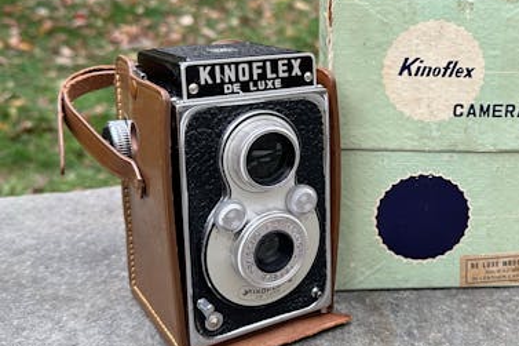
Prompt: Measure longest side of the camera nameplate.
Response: 6 centimeters.

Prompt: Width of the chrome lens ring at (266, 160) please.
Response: 3 centimeters.

